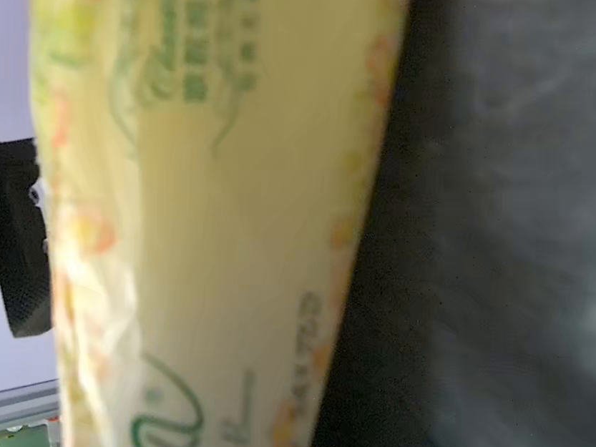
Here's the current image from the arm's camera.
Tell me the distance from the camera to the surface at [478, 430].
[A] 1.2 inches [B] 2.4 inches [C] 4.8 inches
B
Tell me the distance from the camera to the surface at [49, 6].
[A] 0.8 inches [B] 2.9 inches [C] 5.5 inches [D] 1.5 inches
D
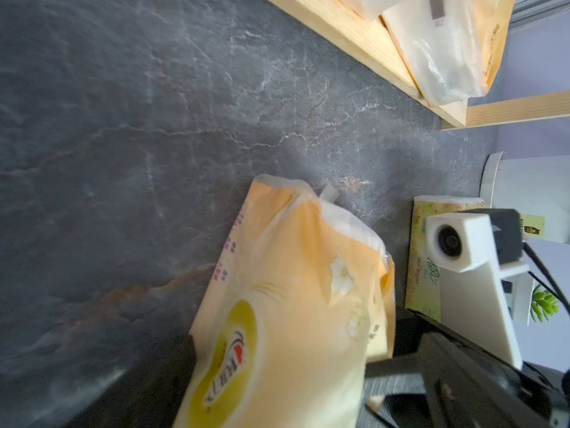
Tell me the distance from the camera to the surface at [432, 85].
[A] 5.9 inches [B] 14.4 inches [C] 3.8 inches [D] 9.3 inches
A
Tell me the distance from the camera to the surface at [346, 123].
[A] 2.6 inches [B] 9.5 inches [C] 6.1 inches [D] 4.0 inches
C
